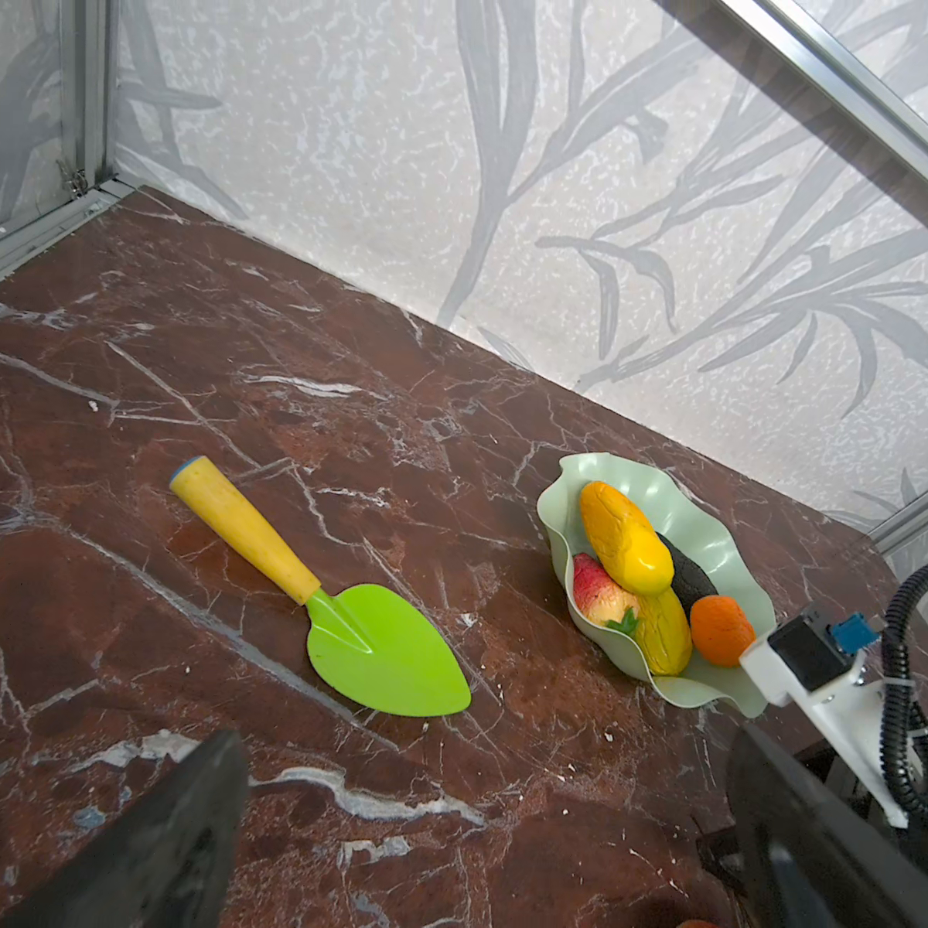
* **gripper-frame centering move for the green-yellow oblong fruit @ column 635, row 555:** 111 mm to the right; 135 mm down.
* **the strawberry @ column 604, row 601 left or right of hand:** Right.
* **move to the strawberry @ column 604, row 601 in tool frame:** 92 mm to the right; 173 mm down; 241 mm forward.
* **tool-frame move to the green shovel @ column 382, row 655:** 60 mm to the left; 155 mm down; 176 mm forward.
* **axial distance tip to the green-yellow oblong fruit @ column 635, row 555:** 242 mm.
